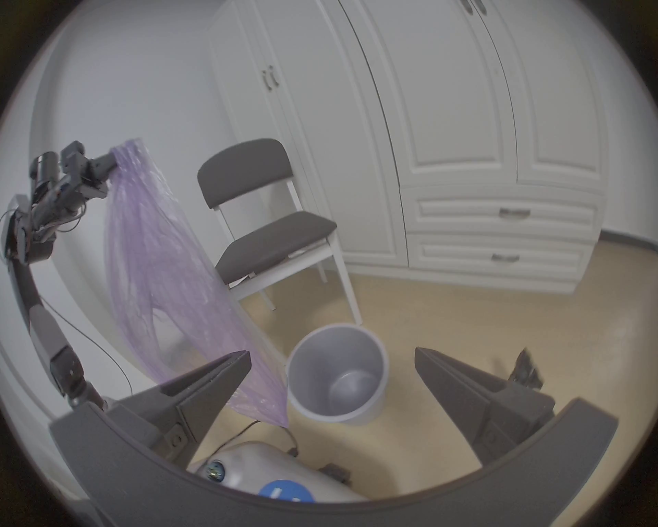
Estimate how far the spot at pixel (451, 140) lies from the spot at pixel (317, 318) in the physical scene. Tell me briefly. My estimate is 85.3 centimeters.
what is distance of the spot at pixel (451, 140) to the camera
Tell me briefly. Approximately 40.3 centimeters.
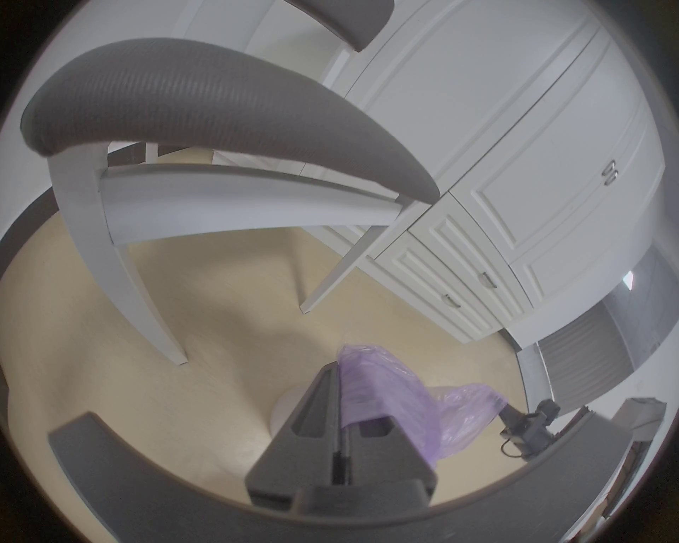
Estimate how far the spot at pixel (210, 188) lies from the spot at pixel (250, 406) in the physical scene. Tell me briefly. My estimate is 40.8 centimeters.
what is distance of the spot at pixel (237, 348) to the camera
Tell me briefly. Approximately 36.0 centimeters.
